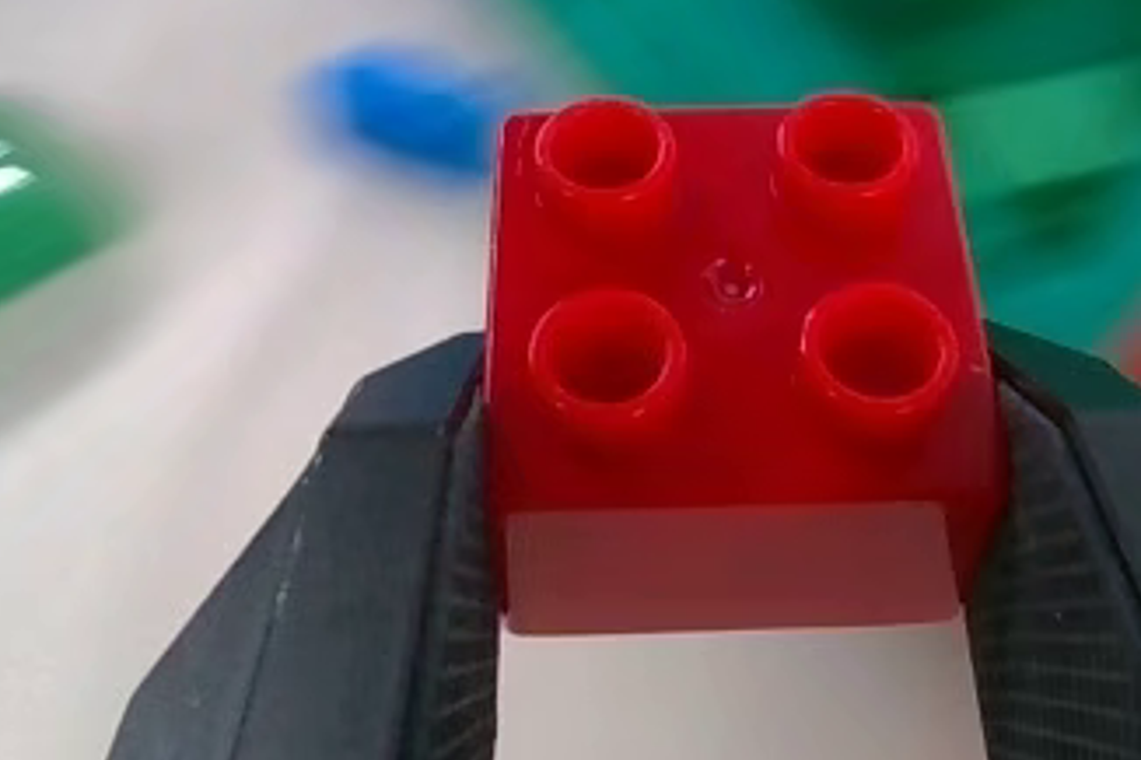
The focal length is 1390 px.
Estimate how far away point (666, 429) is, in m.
0.083
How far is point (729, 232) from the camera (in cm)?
9.1
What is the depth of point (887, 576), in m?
0.086
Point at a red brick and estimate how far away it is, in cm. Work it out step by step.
Pixel: (736, 355)
Endpoints: (733, 109), (747, 627)
Apparent size = √((747 − 733)² + (627 − 109)²) = 518 px
True size ≈ 3.5 cm
Depth = focal length × true size / apparent size = 1390 × 3.5 / 518 = 9.4 cm
